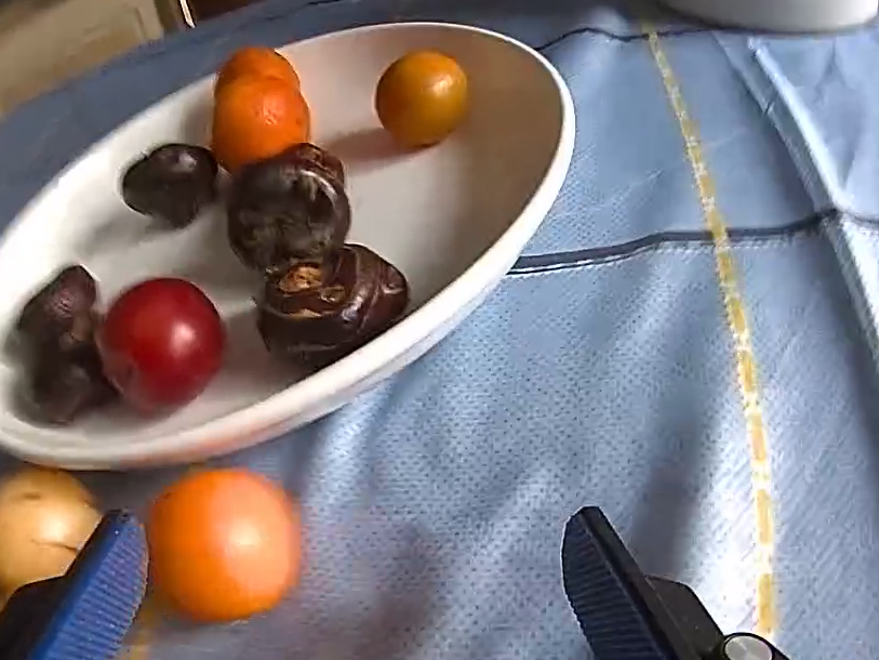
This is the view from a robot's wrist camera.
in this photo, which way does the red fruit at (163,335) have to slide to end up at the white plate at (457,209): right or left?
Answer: right
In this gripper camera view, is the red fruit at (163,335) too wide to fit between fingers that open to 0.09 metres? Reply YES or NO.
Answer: NO.
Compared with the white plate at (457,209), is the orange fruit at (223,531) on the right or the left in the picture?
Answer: left
